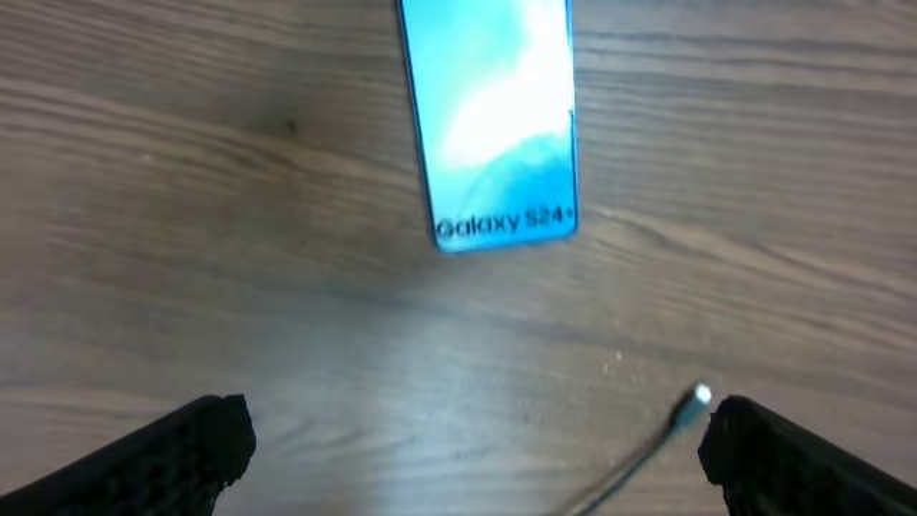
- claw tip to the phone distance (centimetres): 15.8
